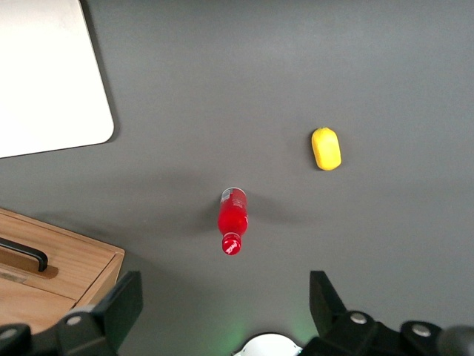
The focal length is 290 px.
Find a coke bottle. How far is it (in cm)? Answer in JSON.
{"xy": [233, 219], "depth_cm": 46.0}
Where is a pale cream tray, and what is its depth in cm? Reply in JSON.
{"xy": [44, 82], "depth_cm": 51.6}
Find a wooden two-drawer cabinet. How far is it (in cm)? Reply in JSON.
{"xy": [52, 267], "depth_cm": 50.2}
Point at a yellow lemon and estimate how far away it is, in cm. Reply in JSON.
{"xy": [326, 148], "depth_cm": 51.4}
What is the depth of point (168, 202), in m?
0.592
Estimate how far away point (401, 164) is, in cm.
57.1
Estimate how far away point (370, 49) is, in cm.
50.6
